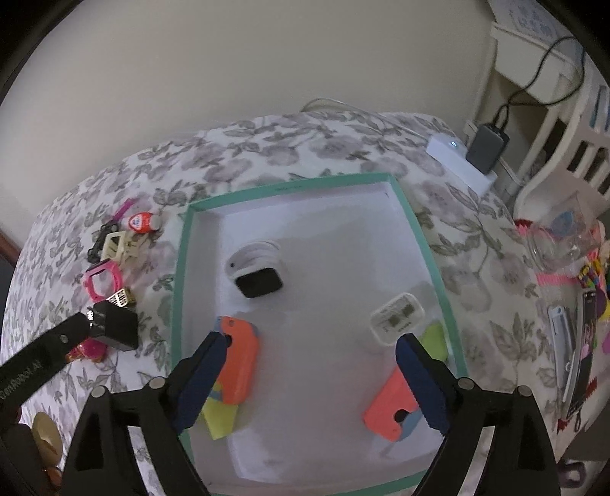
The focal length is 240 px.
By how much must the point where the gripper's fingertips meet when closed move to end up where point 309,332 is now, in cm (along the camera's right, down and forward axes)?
(-0.1, 1.7, 6.2)

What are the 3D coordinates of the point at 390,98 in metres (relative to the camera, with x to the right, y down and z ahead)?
(0.162, -0.340, 0.356)

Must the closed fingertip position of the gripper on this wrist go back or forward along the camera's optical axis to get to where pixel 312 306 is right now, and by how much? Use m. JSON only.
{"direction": "forward", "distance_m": 0.073}

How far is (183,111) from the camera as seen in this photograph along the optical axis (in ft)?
1.11

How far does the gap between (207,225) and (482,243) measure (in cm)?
32.5

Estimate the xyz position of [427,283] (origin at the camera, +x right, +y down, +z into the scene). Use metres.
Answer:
(0.109, 0.013, 0.196)

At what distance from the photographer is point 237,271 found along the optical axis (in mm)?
184

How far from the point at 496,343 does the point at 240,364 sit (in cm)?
24.1

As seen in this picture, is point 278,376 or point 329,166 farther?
point 329,166

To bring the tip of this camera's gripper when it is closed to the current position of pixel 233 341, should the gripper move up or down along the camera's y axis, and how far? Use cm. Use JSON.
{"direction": "down", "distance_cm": 2.0}

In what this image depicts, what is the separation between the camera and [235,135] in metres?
0.34

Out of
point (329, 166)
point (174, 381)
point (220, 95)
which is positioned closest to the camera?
point (174, 381)

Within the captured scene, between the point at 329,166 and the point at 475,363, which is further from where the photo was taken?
the point at 329,166

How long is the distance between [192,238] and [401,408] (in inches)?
9.83

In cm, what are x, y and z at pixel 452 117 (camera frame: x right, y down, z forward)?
(32.5, -34.2, 37.5)

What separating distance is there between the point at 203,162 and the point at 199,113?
0.16 meters

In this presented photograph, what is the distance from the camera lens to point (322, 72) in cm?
31.5

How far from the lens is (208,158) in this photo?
0.32m

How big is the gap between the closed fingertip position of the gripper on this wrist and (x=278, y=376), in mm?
74

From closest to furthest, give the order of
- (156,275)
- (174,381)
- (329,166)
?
1. (174,381)
2. (156,275)
3. (329,166)

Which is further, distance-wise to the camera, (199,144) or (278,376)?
(199,144)

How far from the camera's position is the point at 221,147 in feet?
1.07

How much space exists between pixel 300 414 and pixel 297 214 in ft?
0.63

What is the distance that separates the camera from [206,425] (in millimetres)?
156

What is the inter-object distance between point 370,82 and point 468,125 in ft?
0.83

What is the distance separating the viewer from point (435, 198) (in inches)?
10.04

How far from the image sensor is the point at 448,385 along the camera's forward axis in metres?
0.06
